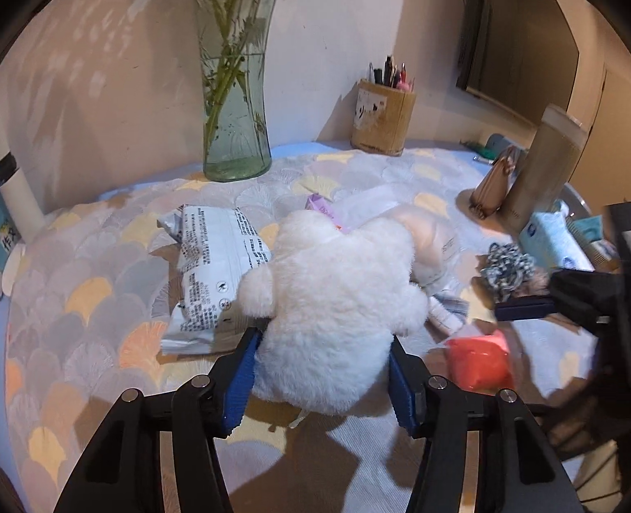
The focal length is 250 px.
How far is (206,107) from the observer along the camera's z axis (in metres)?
0.239

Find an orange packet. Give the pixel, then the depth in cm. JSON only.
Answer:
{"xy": [479, 361], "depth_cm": 12.7}

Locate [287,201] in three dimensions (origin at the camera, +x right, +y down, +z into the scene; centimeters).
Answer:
(-2.9, -5.7, 25.8)

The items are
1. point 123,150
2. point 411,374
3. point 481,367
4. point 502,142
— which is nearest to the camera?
point 411,374

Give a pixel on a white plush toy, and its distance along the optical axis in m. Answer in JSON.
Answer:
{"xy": [333, 305], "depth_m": 0.093}

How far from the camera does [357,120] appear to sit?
37.0cm

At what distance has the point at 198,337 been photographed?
12.2 centimetres

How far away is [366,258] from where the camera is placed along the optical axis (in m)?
0.098

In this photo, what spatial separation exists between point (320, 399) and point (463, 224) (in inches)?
10.70

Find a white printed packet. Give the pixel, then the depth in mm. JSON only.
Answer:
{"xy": [209, 272], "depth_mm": 131}

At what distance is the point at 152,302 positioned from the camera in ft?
0.531

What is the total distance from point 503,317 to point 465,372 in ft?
0.240

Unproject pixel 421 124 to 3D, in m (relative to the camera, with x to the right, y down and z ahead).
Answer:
(0.238, -0.301, 0.481)

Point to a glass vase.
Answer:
(236, 116)

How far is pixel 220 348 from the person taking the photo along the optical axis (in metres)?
0.134

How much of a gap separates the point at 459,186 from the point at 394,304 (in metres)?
0.338

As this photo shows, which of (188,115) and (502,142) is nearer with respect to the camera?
(188,115)

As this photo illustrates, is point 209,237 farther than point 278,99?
No

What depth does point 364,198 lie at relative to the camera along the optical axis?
216mm

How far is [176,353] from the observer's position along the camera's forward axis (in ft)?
0.401

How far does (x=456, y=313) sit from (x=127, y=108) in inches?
17.09
